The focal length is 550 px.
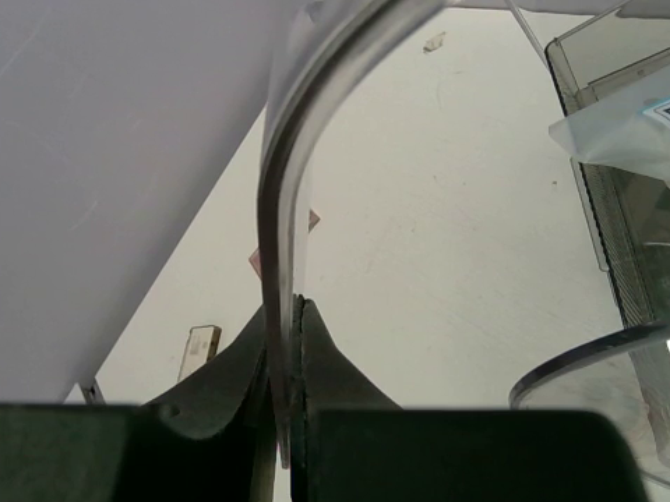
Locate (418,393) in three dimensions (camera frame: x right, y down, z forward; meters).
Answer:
(0.071, 0.124, 0.475)

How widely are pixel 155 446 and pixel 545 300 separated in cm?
43.8

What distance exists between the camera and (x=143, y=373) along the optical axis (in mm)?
770

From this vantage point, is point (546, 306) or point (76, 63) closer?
point (546, 306)

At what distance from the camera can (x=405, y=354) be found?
0.500m

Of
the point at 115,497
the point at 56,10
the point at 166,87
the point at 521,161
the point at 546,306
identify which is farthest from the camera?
the point at 166,87

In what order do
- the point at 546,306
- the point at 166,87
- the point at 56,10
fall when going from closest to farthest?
the point at 546,306 → the point at 56,10 → the point at 166,87

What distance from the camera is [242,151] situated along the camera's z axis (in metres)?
0.839

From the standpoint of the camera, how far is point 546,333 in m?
0.426

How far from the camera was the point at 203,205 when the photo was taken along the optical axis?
0.880 m

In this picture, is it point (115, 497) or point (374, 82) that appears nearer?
point (115, 497)

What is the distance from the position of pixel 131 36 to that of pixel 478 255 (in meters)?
0.562

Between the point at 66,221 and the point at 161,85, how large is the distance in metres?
0.241

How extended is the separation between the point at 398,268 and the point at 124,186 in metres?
0.474

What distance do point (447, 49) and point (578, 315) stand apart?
35.5 centimetres

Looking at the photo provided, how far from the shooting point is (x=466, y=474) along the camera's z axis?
3.2 centimetres

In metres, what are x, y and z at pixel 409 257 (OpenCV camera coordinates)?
(0.073, 0.006, 0.544)

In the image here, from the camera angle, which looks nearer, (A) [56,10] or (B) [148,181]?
(A) [56,10]

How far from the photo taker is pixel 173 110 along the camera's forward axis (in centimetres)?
80.8

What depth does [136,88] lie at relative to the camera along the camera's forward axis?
0.766 meters

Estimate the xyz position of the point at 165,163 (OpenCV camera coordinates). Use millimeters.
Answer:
(-261, -134, 831)

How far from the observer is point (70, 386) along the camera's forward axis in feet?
2.882

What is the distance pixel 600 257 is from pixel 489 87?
0.230 metres
